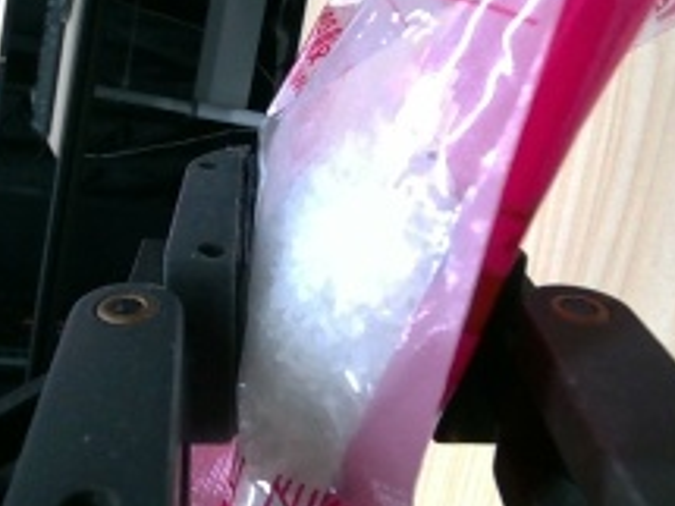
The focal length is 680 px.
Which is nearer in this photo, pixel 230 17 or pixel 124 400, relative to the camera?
pixel 124 400

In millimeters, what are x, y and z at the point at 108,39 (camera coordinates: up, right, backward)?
(570, -613, -1739)

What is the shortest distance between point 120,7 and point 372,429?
189.7cm

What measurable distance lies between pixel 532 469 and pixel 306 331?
0.029 m

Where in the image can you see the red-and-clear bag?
(425, 193)

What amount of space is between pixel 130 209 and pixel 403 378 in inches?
67.81

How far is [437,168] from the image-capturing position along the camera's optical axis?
0.067 m

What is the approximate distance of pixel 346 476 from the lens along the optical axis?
7.5 centimetres

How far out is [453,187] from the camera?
0.066m

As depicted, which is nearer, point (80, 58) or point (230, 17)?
point (80, 58)

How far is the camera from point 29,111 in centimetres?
167.4

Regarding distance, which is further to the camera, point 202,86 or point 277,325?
point 202,86

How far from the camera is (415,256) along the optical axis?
69 mm

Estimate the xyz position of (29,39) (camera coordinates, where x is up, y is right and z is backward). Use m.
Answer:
(0.531, -0.767, -1.601)

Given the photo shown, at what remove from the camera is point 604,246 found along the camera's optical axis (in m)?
0.270

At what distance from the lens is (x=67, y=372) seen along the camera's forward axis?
6.3 centimetres

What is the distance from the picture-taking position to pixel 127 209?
66.79 inches
